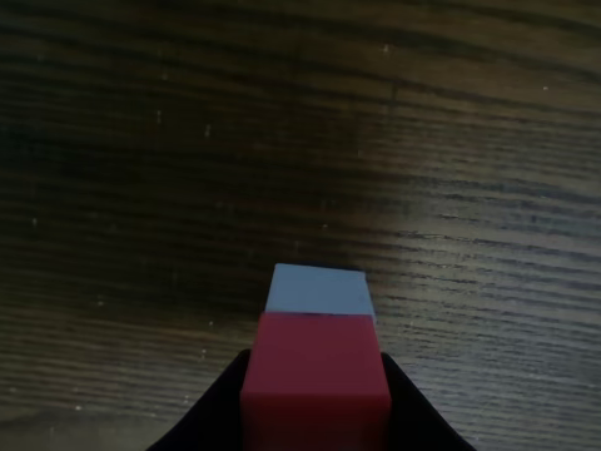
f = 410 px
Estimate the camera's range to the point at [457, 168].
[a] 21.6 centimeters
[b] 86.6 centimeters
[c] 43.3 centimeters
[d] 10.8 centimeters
d
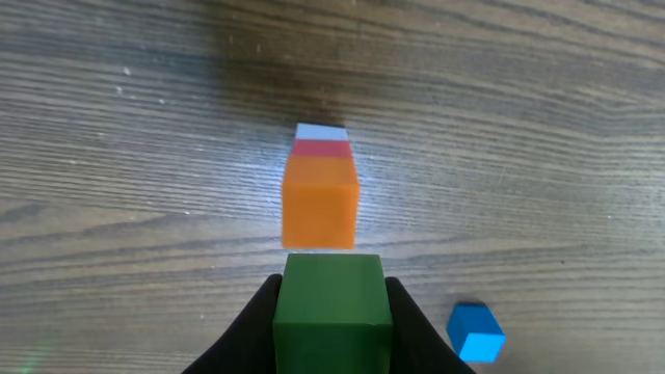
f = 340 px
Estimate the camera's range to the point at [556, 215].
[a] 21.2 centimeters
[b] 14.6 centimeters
a
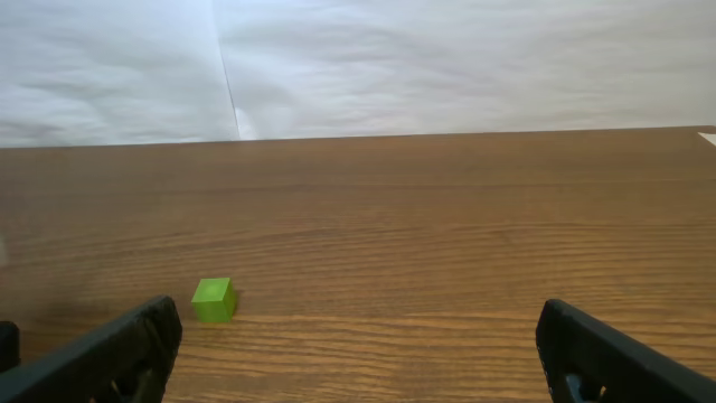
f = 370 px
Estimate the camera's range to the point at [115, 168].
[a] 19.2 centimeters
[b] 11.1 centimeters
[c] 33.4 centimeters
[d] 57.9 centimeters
d
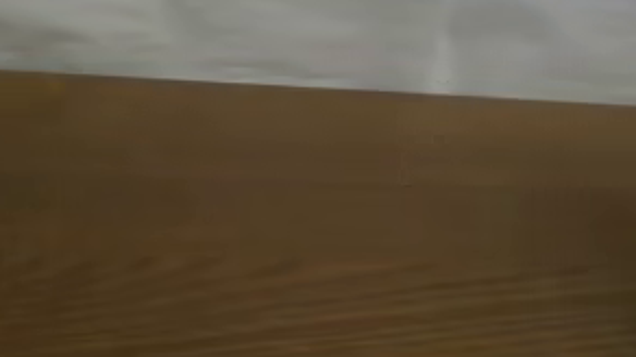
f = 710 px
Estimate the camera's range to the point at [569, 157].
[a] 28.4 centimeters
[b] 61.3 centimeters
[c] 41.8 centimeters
b
